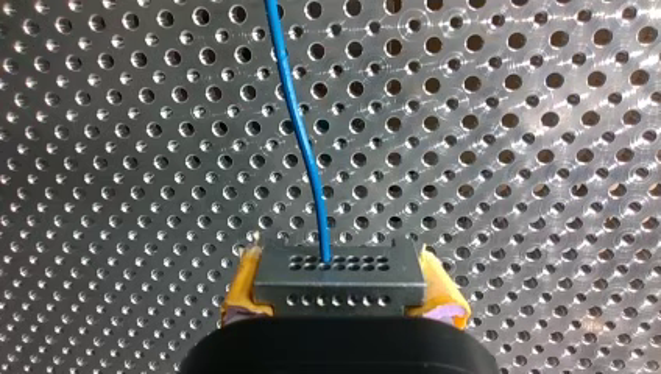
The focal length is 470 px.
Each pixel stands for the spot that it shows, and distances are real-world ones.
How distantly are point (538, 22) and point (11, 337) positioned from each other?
422 mm

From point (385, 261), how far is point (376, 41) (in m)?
0.156

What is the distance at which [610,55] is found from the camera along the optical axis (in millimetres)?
230

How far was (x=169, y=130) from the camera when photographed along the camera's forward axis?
0.906 ft

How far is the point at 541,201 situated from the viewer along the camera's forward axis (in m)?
0.265

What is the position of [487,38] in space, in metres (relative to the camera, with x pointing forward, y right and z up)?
(0.235, 0.077, 0.081)

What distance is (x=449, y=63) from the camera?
244 millimetres

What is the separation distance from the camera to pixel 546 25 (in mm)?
229

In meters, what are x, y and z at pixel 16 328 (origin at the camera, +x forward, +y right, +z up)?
(0.363, -0.244, -0.099)

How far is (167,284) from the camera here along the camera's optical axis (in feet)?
1.059

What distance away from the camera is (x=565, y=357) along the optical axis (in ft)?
1.001

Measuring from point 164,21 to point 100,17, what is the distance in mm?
36

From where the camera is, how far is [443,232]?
0.920 feet

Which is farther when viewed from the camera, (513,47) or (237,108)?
(237,108)

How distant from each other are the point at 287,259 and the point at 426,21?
0.166 meters

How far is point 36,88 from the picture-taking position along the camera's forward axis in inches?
10.92

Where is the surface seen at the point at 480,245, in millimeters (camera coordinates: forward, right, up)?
(281, 89, -27)

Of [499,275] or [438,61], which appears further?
[499,275]

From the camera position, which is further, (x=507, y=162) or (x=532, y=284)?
(x=532, y=284)

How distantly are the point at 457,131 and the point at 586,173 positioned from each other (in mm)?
73

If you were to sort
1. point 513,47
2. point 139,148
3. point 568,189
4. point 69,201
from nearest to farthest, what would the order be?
point 513,47, point 568,189, point 139,148, point 69,201

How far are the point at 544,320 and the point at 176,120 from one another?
0.258m

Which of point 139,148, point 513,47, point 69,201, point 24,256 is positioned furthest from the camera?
point 24,256
